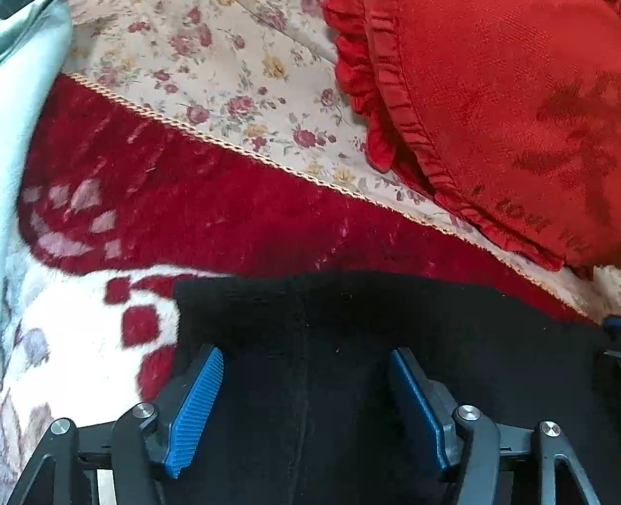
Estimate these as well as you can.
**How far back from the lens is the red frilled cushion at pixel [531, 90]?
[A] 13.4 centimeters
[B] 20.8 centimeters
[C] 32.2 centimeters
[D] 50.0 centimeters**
A

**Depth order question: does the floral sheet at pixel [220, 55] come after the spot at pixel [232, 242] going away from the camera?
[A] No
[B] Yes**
B

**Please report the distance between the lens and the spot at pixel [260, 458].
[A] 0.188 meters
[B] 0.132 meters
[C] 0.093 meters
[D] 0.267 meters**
C

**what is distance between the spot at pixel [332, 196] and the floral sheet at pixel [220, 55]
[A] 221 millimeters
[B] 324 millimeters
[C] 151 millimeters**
A

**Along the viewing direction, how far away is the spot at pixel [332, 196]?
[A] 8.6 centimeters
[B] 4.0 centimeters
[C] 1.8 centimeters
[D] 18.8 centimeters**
D

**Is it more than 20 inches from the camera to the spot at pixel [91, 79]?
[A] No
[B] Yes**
A

